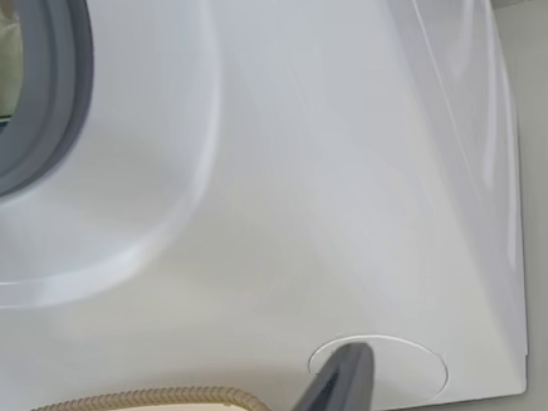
What's the z-distance of the point at [211, 358] from the camera? Answer in a sentence.

The point at [211, 358] lies at roughly 19.0 inches from the camera.

Looking at this photo, is the point at [297, 312] farther from the camera than the point at [221, 52]?

Yep

Quick one: depth of the point at [321, 225]? Answer in a sentence.

The range from the camera to the point at [321, 225] is 14.2 inches.

Determine the distance from the point at [211, 358] to the point at [321, 225]. Answer in a sentence.

The distance of the point at [211, 358] from the point at [321, 225] is about 6.8 inches.

As seen in the photo, which lies farther from the camera: the point at [235, 392] or the point at [272, 29]? Answer in a sentence.

Of the point at [235, 392] and the point at [272, 29], the one with the larger depth is the point at [235, 392].

Can you estimate how far the point at [137, 287] is from the point at [221, 52]? Answer in a sentence.

distance from the point at [221, 52] to the point at [137, 287] is roughly 7.6 inches

Is the gap between the camera and the point at [137, 287] smaller than 27 inches?

Yep

